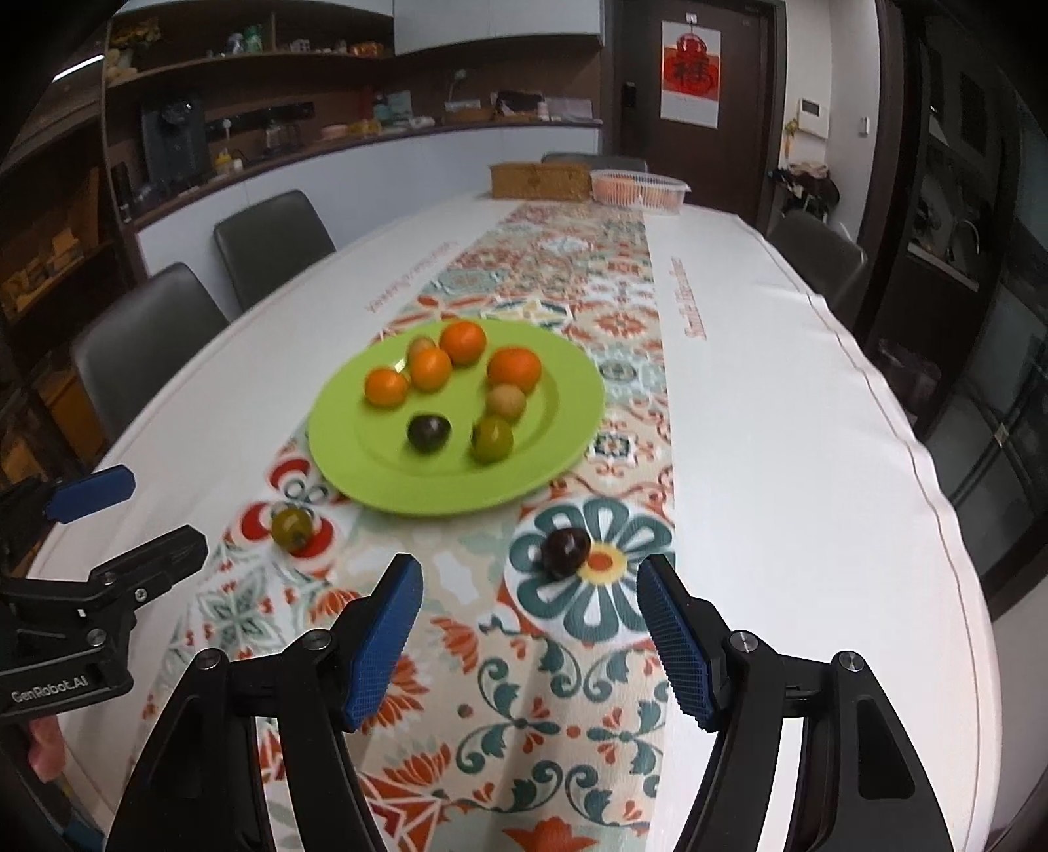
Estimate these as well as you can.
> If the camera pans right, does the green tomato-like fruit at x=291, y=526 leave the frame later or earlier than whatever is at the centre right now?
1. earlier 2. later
1. earlier
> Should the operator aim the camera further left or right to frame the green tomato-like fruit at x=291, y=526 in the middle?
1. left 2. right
1. left
